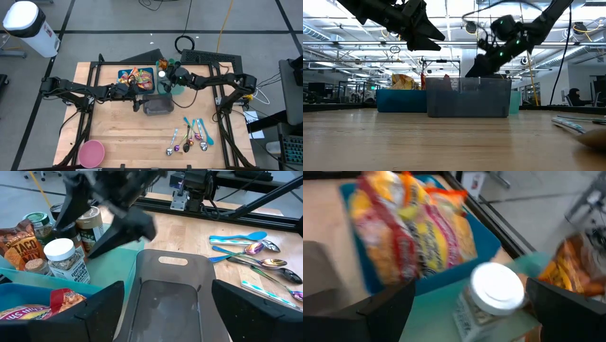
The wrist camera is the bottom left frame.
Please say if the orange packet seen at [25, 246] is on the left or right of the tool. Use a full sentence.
With respect to the fingers, the orange packet seen at [25, 246] is located on the left.
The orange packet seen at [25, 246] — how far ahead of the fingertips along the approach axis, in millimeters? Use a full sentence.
Looking down the gripper's axis, the fingertips are behind the orange packet seen at [25, 246] by 180 mm.
